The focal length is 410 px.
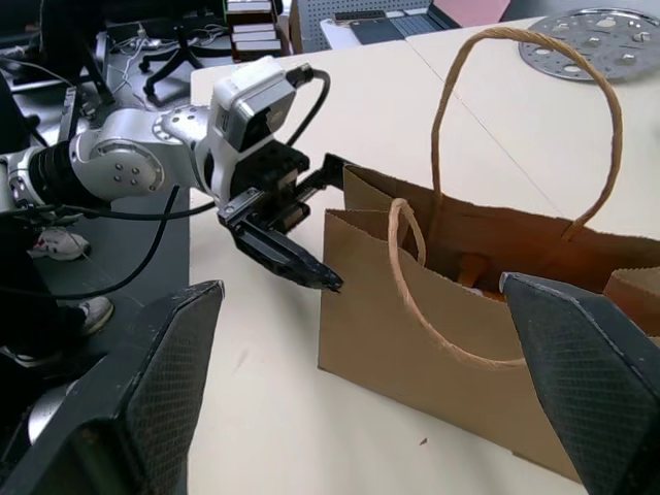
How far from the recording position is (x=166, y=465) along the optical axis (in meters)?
0.068

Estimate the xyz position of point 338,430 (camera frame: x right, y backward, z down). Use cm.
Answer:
(1.0, -29.3, 13.3)

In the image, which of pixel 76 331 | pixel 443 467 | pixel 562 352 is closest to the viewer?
pixel 562 352

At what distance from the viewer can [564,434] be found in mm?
78

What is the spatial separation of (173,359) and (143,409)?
1.2cm

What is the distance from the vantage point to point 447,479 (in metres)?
0.270

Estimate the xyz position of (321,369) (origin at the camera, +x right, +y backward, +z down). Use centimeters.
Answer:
(-0.3, -32.2, 9.7)

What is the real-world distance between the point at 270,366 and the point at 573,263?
22.8 cm

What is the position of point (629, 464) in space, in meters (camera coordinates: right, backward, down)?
(0.047, -0.062, 0.034)

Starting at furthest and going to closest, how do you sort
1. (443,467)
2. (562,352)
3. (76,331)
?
(76,331) → (443,467) → (562,352)

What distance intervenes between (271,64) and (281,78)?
0.010m

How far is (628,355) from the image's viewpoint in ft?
0.206

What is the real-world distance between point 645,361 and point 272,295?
1.063ft

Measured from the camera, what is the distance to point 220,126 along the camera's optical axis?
0.232 m

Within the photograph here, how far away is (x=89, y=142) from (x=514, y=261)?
324 mm

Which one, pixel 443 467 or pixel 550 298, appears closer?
pixel 550 298

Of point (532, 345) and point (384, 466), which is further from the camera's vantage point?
point (384, 466)

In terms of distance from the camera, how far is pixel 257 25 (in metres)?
1.348

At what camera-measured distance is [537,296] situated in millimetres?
89

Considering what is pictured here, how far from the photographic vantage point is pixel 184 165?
30.3 cm

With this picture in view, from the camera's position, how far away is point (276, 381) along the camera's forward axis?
1.046 ft

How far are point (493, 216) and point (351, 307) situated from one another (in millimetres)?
104
